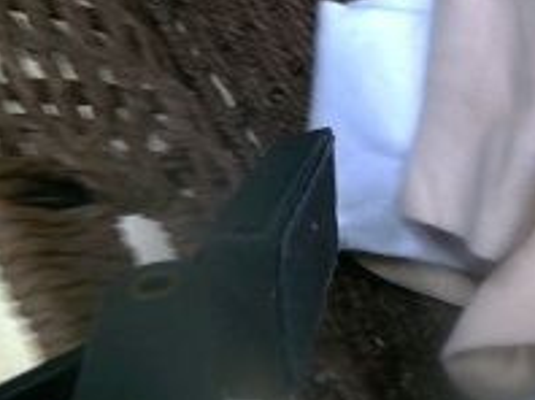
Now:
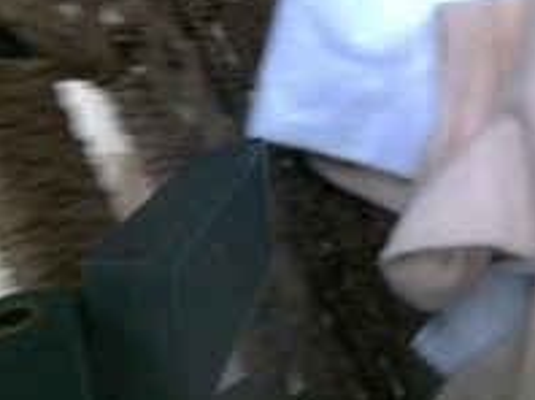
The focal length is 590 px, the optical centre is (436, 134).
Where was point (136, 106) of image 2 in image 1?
[189, 232]
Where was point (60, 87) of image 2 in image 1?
[121, 226]
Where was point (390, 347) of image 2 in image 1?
out of view
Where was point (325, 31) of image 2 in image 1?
[361, 130]
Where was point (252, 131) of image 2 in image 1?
hidden
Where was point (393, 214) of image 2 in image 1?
[447, 304]
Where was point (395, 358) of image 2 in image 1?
out of view
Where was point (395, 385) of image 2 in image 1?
out of view
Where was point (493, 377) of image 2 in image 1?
out of view
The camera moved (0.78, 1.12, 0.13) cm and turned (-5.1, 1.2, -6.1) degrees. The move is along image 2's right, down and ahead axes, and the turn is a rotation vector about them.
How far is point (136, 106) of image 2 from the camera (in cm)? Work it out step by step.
Match in image 1: (189, 232)
Lens distortion: small
Without the rotation = (189, 232) rotated by (5.1, -1.2, 6.1) degrees = (170, 152)
Disparity in y = 152 - 106 = 46 px
Pixels from centre = 152 - 134 = 18 px
Depth = (focal length * move down - pixels from centre * move ahead) / disparity = (590 * 1.12 - 18 * 0.13) / 46 = (660.8 - 2.34) / 46 = 658.46 / 46 = 14.3 cm
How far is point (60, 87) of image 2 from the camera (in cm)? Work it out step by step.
Match in image 1: (121, 226)
Lens distortion: small
Without the rotation = (121, 226) rotated by (5.1, -1.2, 6.1) degrees = (102, 139)
Disparity in y = 139 - 87 = 52 px
Pixels from centre = 139 - 134 = 5 px
Depth = (focal length * move down - pixels from centre * move ahead) / disparity = (590 * 1.12 - 5 * 0.13) / 52 = (660.8 - 0.65) / 52 = 660.15 / 52 = 12.7 cm
